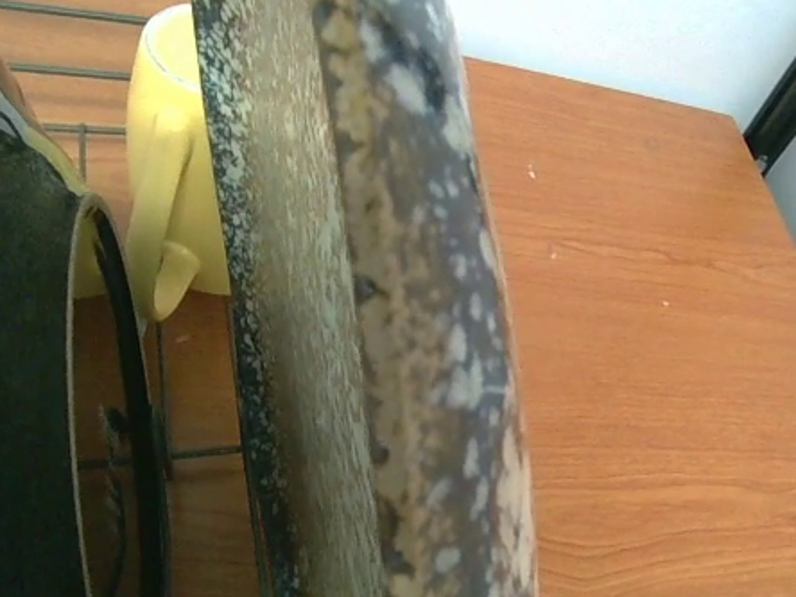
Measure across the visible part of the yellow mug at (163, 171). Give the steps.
Actual size ≈ 10.6 cm
Opposite edges: (143, 27), (182, 297)
Apparent size = sqrt((182 - 143)^2 + (297 - 27)^2) = 273 px
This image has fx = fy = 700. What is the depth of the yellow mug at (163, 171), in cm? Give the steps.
Depth = focal length * actual size / apparent size = 700 * 10.6 / 273 = 27.2 cm
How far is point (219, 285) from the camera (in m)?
0.33
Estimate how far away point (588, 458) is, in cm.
36.0
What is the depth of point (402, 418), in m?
0.05
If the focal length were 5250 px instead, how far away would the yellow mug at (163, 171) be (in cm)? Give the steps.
Depth = focal length * actual size / apparent size = 5250 * 10.6 / 273 = 203.8 cm
